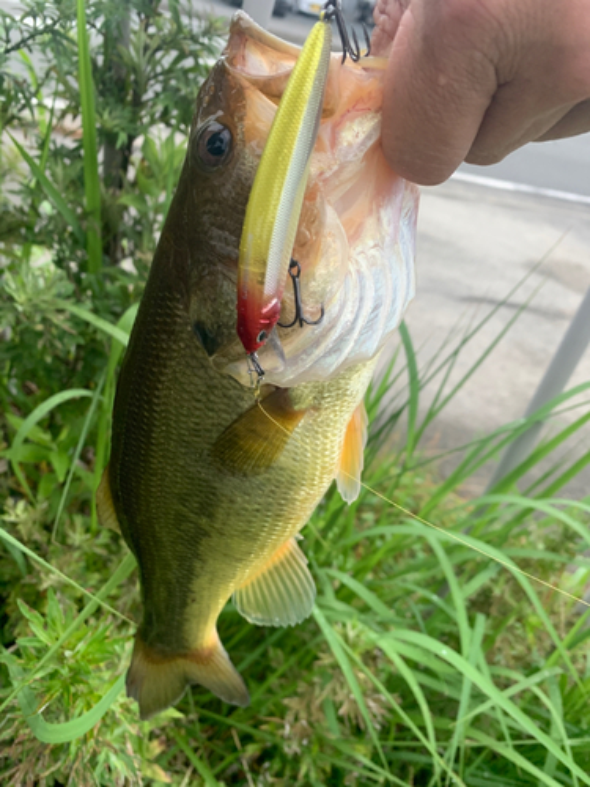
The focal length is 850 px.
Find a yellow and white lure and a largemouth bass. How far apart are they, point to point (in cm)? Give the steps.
Yellow and white lure: at (282, 189), depth ~ 23.3 cm
Largemouth bass: at (197, 381), depth ~ 35.0 cm
Difference across the image ~ 6.3 cm
Depth difference = 35.0 - 23.3 = 11.7 cm
Total distance = sqrt(difference across the image**2 + depth difference**2) = sqrt(6.3**2 + 11.7**2) = 13.3 cm
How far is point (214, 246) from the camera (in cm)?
31.4
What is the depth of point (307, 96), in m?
0.232
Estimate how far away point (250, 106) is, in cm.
29.2
